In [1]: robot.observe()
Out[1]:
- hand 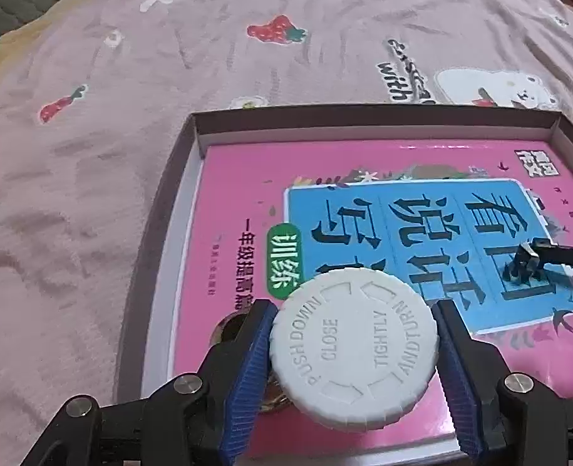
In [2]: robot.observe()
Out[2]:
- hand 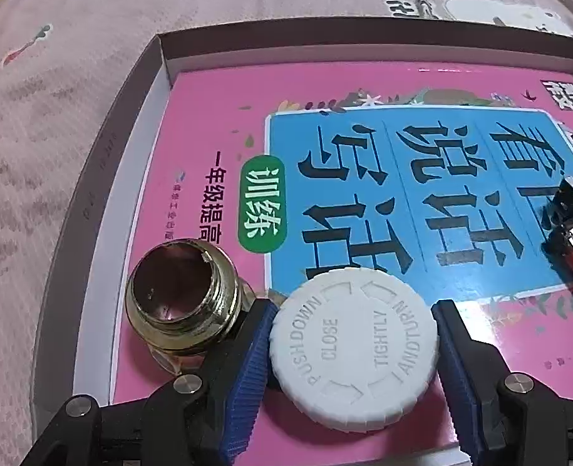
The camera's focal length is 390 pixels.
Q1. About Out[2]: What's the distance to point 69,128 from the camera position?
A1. 19.9cm

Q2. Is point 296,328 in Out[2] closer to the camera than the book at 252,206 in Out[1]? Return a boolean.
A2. true

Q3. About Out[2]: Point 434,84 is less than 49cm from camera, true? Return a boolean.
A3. true

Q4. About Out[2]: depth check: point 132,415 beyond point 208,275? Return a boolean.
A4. false

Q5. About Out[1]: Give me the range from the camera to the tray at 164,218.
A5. 21.5cm

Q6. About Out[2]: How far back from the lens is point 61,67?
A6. 23.3cm

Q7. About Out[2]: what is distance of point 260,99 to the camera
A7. 20.1cm

